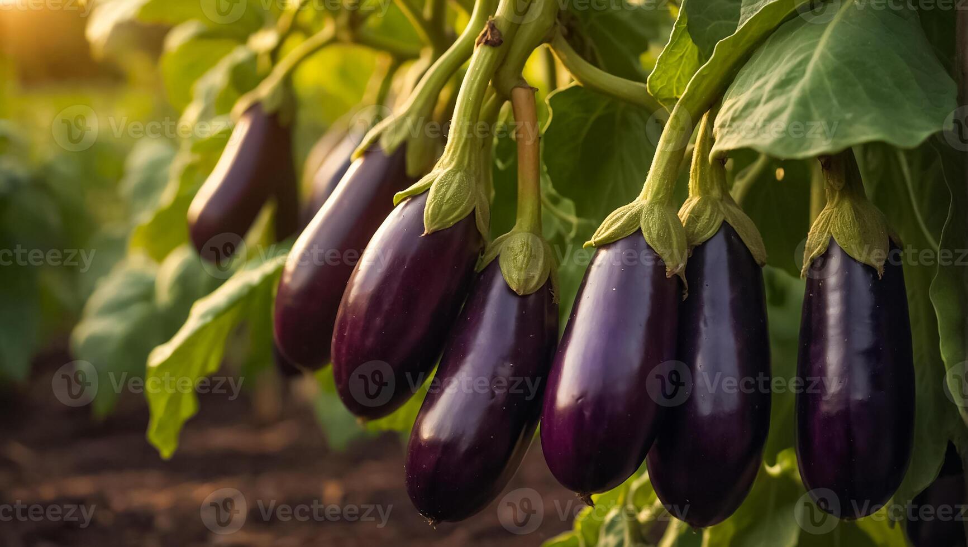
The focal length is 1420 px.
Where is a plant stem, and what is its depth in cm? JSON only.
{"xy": [529, 160], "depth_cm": 77.0}
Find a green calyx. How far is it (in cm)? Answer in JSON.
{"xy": [714, 200], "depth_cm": 72.0}
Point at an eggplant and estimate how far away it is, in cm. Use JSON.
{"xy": [715, 408], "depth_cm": 68.3}
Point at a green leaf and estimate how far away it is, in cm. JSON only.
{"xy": [200, 350], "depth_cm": 99.3}
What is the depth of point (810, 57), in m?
0.69
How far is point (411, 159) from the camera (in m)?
0.84
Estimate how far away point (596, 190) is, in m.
0.89
